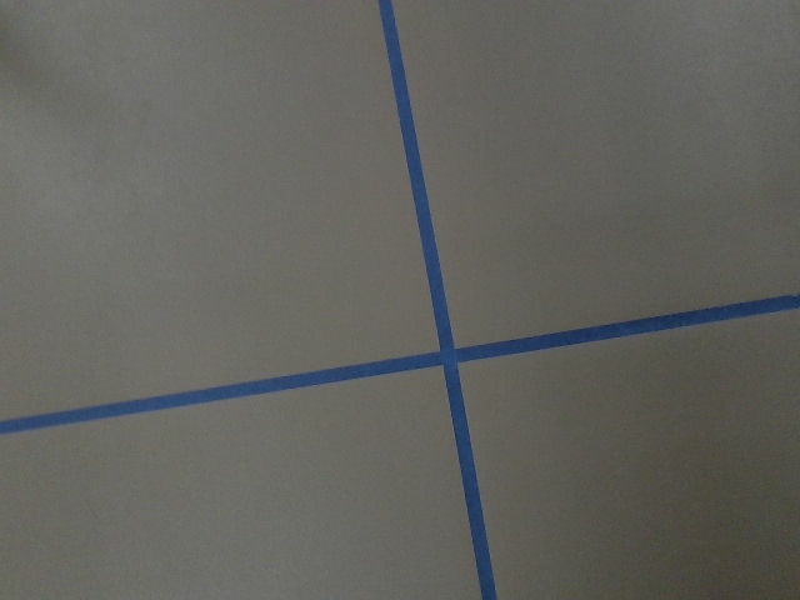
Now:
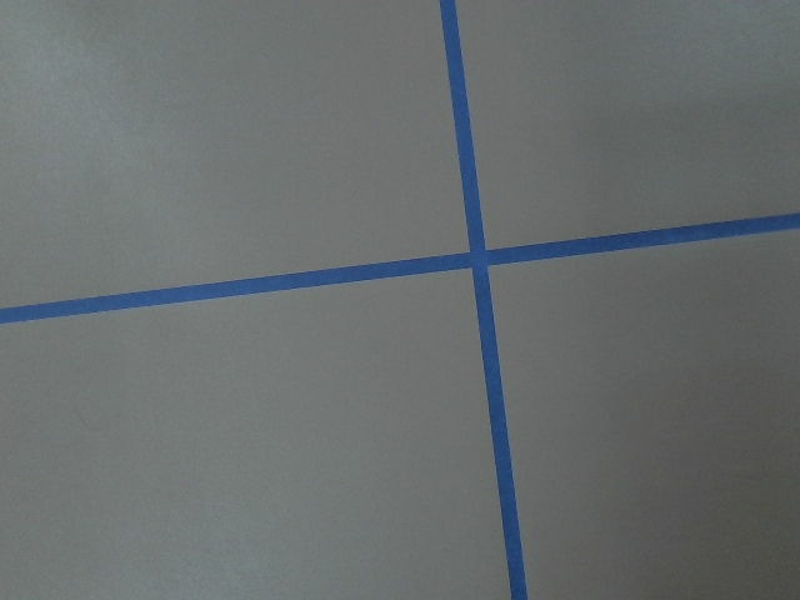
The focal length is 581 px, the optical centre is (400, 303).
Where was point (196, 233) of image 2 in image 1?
[195, 343]
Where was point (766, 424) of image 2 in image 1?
[721, 500]
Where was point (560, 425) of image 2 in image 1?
[531, 508]
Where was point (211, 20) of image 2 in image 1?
[204, 154]
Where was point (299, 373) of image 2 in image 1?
[290, 467]
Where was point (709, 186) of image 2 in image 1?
[653, 283]
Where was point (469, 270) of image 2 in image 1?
[440, 367]
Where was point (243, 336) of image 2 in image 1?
[239, 435]
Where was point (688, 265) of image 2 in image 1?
[638, 355]
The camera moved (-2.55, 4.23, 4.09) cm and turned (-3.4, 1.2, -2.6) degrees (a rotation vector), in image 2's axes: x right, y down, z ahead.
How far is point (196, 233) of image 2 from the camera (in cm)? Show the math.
Match in image 1: (195, 343)
Lens distortion: small
With the camera's turn undone = (195, 343) rotated by (3.4, -1.2, 2.6) degrees = (181, 299)
Shift in y = 299 - 233 = 66 px
Pixels from centre = 299 - 303 = -4 px
Depth = (focal length · move down - pixels from centre · move ahead) / shift = (581 · 4.23 - (-4) · 4.09) / 66 = (2457.63 - (-16.36)) / 66 = 2473.99 / 66 = 37.5 cm
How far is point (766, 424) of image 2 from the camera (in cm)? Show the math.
Match in image 1: (721, 500)
Lens distortion: small
With the camera's turn undone = (721, 500) rotated by (3.4, -1.2, 2.6) degrees = (691, 474)
Shift in x = 691 - 766 = -75 px
Pixels from centre = 691 - 400 = 291 px
Depth = (focal length · move right - pixels from centre · move ahead) / shift = (581 · (-2.55) - 291 · 4.09) / (-75) = (-1481.55 - 1190.19) / (-75) = -2671.74 / (-75) = 35.6 cm
